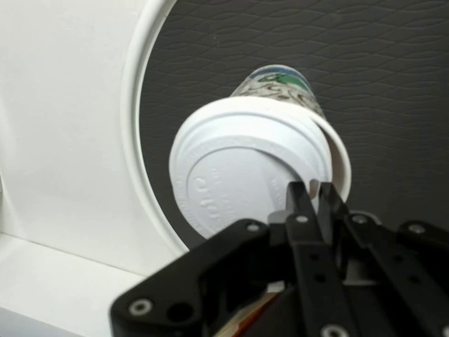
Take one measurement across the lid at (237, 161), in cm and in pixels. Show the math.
Actual size ≈ 8.2 cm
Edges: (171, 180), (325, 137)
Size in the image = sqrt((325 - 171)^2 + (180 - 137)^2) = 160 px
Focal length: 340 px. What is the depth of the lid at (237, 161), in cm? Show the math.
Distance from the camera = focal length * actual size / size in the image = 340 * 8.2 / 160 = 17.4 cm
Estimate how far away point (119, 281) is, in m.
0.477
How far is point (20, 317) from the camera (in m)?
0.454
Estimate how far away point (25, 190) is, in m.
0.458
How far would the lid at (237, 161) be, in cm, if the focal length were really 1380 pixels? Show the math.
Distance from the camera = focal length * actual size / size in the image = 1380 * 8.2 / 160 = 70.7 cm
